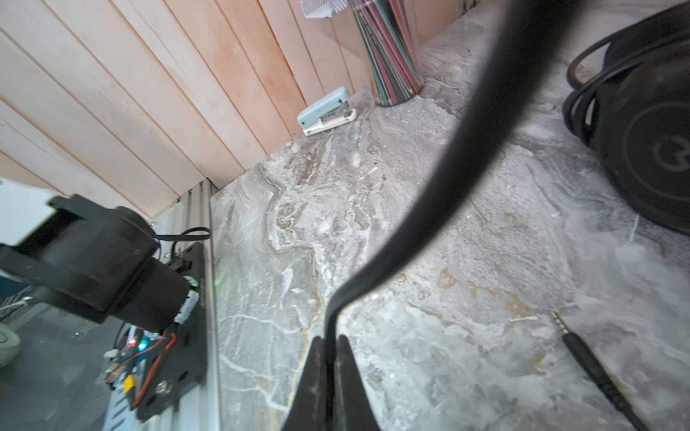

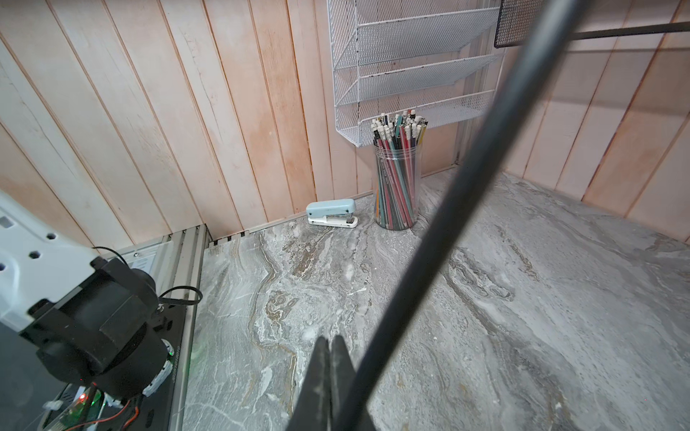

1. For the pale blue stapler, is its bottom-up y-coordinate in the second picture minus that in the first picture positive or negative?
Negative.
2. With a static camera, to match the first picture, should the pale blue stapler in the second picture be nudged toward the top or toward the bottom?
Toward the top.
